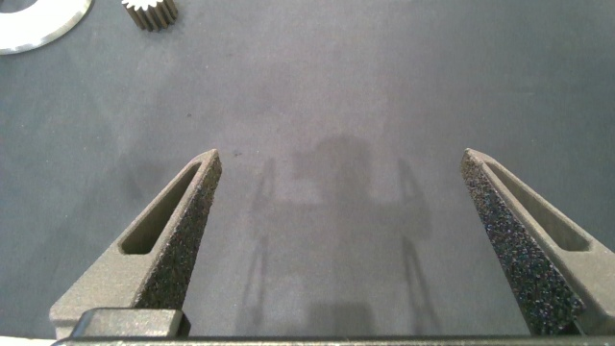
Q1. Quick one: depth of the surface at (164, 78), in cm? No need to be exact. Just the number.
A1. 28

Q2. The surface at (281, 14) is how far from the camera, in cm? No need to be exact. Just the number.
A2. 30

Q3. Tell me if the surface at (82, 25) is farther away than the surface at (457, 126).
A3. yes

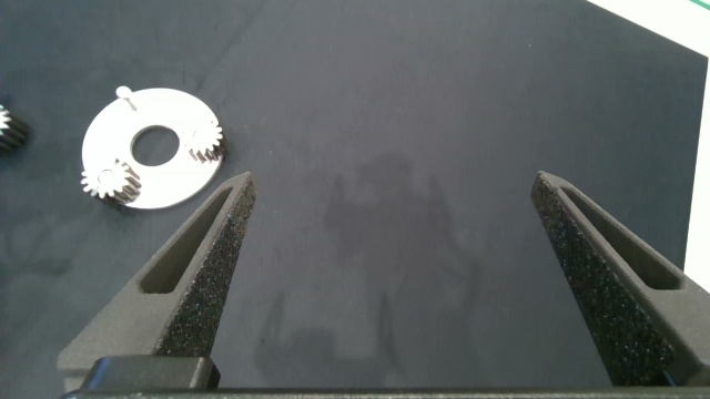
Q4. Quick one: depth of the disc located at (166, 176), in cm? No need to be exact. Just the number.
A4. 37

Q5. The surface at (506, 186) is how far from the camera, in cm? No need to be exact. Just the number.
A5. 43

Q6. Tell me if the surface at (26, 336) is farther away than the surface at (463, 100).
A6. no

